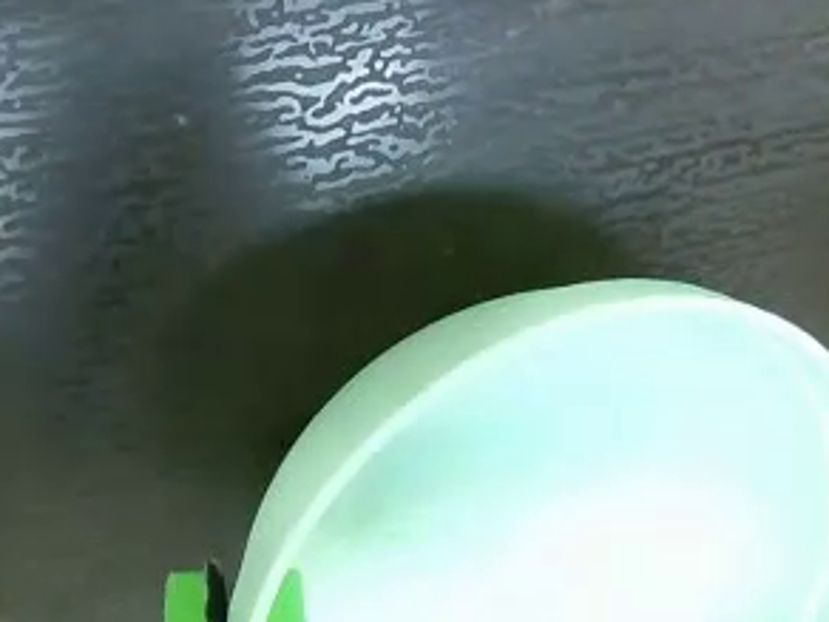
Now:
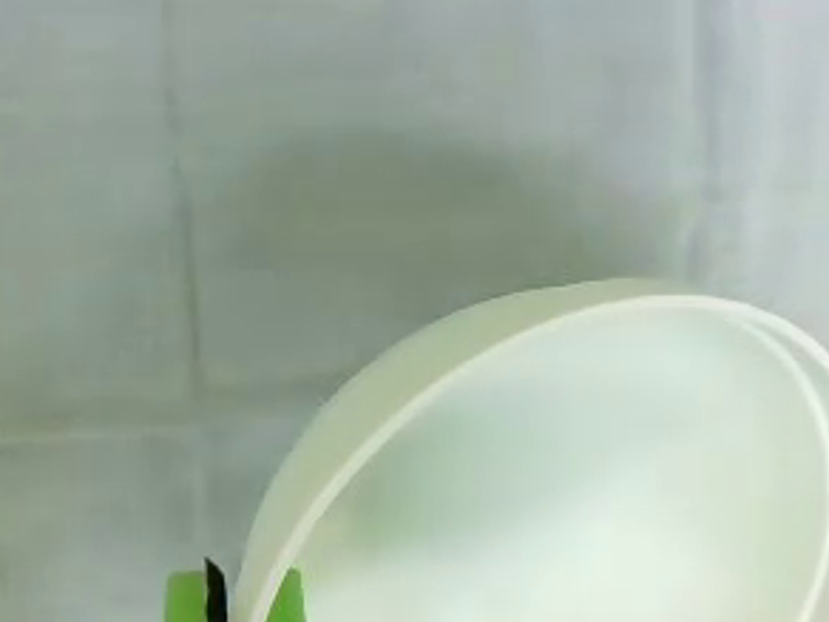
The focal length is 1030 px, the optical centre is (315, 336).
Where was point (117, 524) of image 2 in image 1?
out of view
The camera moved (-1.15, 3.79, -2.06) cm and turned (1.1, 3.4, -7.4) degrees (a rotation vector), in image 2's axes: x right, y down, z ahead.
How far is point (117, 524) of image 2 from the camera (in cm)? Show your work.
In image 1: out of view, so can't triangulate
Depth by eye: about 21.8 cm
